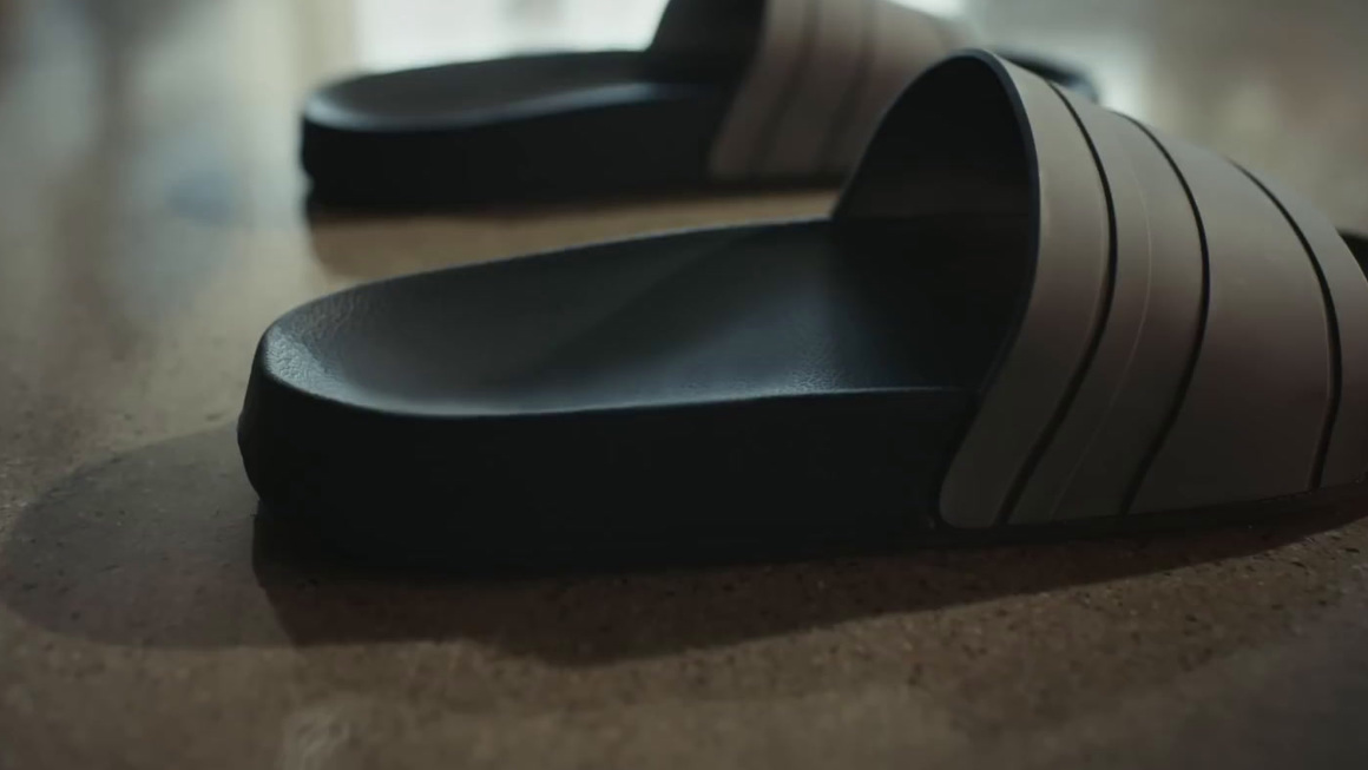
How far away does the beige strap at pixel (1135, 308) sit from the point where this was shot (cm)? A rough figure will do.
In this image, the depth of the beige strap at pixel (1135, 308) is roughly 43 centimetres.
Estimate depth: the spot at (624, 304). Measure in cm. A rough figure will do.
In camera coordinates, the spot at (624, 304) has a depth of 49 centimetres.
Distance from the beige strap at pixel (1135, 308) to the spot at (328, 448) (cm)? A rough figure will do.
The vector from the spot at (328, 448) to the beige strap at pixel (1135, 308) has a length of 17 centimetres.
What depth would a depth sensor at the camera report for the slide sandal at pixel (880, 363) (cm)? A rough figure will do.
The picture puts the slide sandal at pixel (880, 363) at a depth of 47 centimetres.
